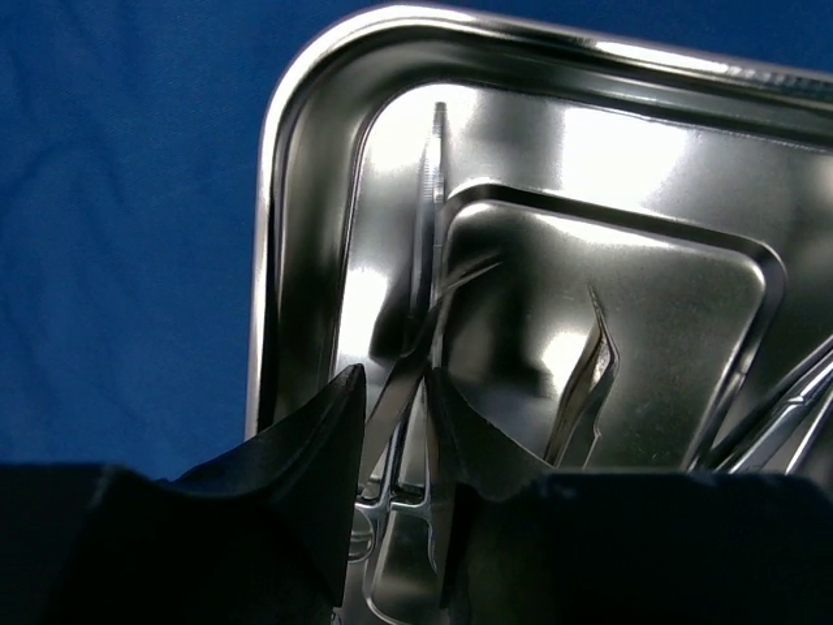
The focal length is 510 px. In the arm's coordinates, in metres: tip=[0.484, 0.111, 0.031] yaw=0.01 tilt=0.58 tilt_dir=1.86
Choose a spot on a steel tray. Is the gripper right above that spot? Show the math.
Steel tray: pixel (646, 185)
Spot straight below the gripper: (403, 363)
Offset right in the picture ≈ 0.064 m
Offset up in the picture ≈ 0.054 m
Picture right, in the arm's axes = (cos(yaw), sin(yaw)) = (cos(0.01), sin(0.01)) = (1.000, 0.010)
Picture up, in the arm's axes = (-sin(yaw), cos(yaw)) = (-0.010, 1.000)
Move = offset right × picture right + offset up × picture up = 0.064 × (1.000, 0.010) + 0.054 × (-0.010, 1.000) = (0.063, 0.055) m
Target = tip + move = (0.484, 0.111) + (0.063, 0.055) = (0.547, 0.166) m
Length of the move = √(0.063² + 0.055²) = 0.084 m
Lined up (within 0.02 m)? 0.084 ≥ 0.02, so no
